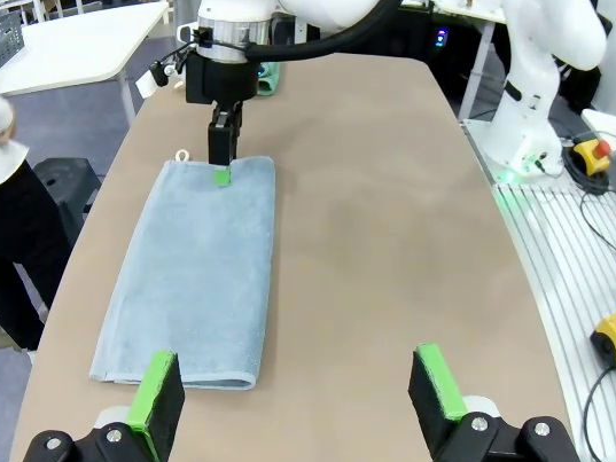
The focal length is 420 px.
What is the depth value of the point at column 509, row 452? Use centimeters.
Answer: 8.7 cm
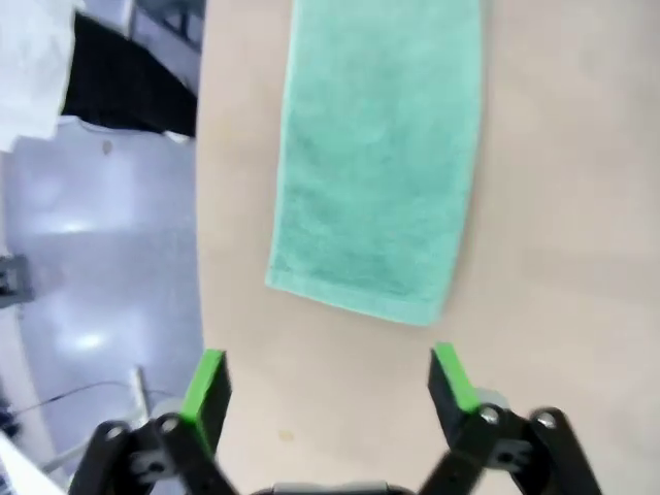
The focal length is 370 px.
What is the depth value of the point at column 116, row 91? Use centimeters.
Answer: 79.7 cm
